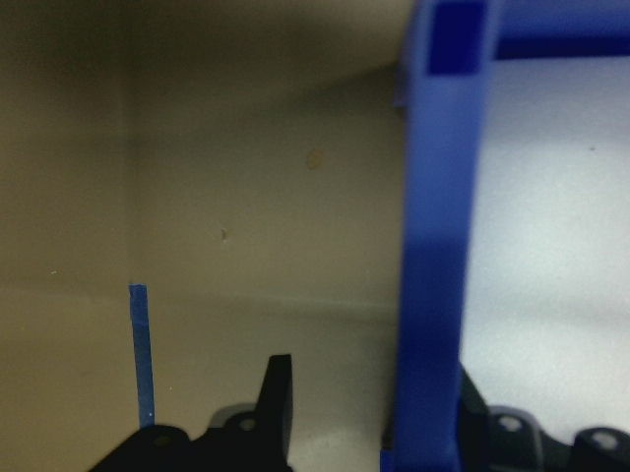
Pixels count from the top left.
I'm checking: the surface at (76, 88) further than 16 centimeters from the camera? Write 1 for yes and 0 for no.
1
I need to know if the surface at (211, 102) is closer than 10 centimeters to the camera. Write 1 for yes and 0 for no.
0
Distance of the surface at (66, 311) from the lens?
around 25 centimeters
the depth at the surface at (312, 362)?
around 24 centimeters
